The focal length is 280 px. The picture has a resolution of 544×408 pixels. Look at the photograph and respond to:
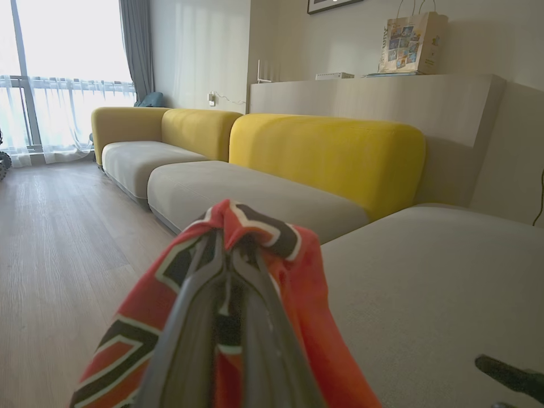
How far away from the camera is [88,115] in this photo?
3.133 m

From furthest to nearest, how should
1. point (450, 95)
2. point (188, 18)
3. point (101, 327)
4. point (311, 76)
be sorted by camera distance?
point (188, 18) → point (311, 76) → point (450, 95) → point (101, 327)

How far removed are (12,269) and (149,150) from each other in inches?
46.95

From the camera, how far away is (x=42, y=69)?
8.882ft

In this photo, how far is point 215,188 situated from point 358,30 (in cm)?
137.9

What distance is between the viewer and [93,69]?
3.046 meters

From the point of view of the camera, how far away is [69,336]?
2.647ft

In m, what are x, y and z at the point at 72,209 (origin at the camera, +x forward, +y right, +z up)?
(1.732, -1.348, -0.039)

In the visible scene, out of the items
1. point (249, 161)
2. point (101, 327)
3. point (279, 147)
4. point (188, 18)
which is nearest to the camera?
point (101, 327)

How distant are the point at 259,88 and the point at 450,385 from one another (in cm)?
200.1

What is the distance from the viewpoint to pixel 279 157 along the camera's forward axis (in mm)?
1551

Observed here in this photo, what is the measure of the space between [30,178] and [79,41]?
5.719 feet

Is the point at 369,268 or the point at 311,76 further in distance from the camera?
the point at 311,76

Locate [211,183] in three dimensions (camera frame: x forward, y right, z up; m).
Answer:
(1.241, -0.276, 0.091)

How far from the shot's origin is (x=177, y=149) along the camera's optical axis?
2102 mm

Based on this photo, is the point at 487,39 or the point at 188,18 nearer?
the point at 487,39

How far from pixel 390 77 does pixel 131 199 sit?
181.3cm

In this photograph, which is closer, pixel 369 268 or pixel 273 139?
pixel 369 268

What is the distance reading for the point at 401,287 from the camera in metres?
0.607

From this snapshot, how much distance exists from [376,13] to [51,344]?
2183mm

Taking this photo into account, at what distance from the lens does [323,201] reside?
3.718 feet

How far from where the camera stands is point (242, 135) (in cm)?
176.4

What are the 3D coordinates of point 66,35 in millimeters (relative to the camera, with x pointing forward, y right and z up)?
(2765, -2312, 1907)
